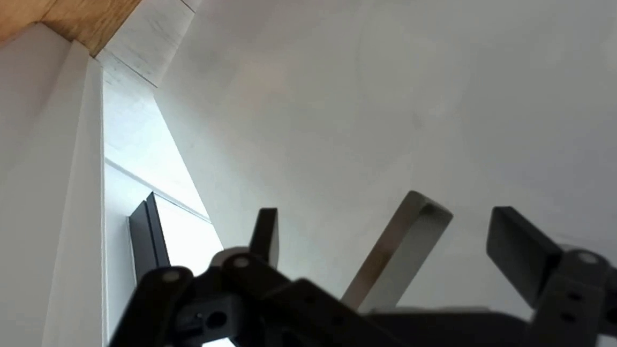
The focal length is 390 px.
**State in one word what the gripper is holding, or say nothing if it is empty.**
Nothing

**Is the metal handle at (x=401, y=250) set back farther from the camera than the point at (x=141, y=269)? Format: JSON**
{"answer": false}

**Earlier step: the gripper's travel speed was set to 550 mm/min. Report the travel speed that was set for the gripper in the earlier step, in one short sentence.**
The travel speed was set to 550 mm/min.

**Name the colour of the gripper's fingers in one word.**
Black

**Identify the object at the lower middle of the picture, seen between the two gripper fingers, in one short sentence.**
It is a metal handle.

